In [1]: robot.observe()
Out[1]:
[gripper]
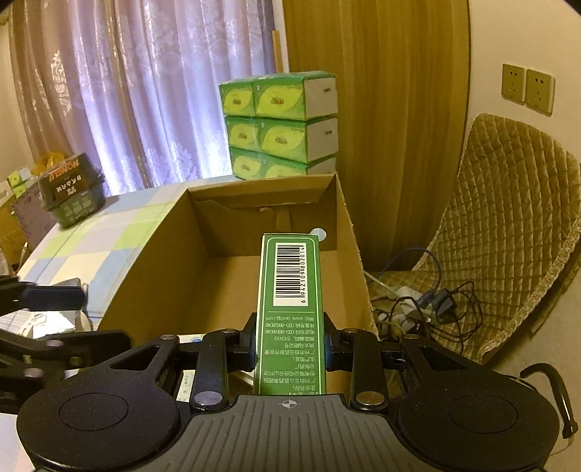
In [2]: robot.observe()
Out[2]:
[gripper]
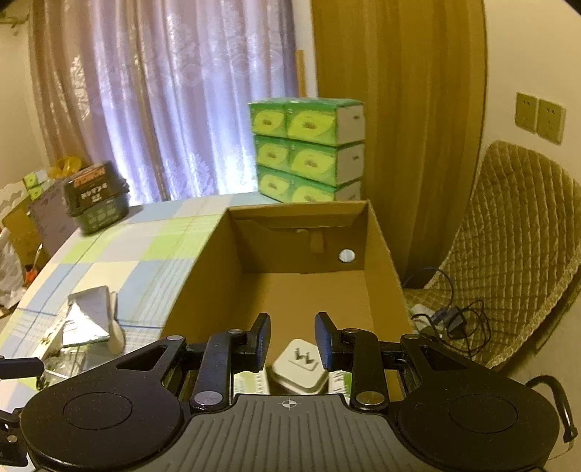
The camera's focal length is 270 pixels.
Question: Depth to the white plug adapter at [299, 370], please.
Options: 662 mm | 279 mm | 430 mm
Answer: 279 mm

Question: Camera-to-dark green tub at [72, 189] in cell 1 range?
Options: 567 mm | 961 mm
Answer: 567 mm

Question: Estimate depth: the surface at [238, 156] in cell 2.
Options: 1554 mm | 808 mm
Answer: 1554 mm

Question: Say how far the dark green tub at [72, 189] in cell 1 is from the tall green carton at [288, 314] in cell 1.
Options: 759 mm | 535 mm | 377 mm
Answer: 759 mm

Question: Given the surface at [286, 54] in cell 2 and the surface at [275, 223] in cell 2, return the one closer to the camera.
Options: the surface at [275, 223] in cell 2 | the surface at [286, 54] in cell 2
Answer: the surface at [275, 223] in cell 2

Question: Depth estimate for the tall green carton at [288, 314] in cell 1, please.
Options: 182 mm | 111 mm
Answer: 111 mm

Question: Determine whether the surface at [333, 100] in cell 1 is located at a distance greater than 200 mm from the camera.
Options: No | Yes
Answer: Yes

